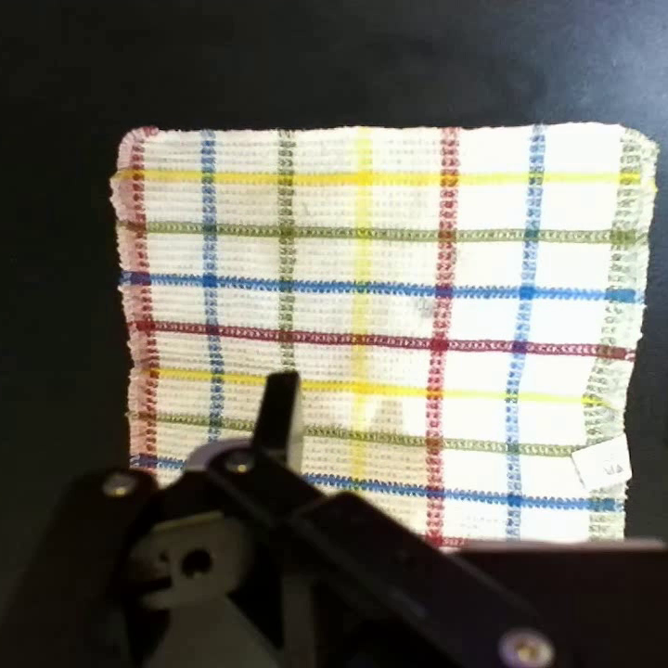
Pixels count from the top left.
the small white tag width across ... 1.1 inches.
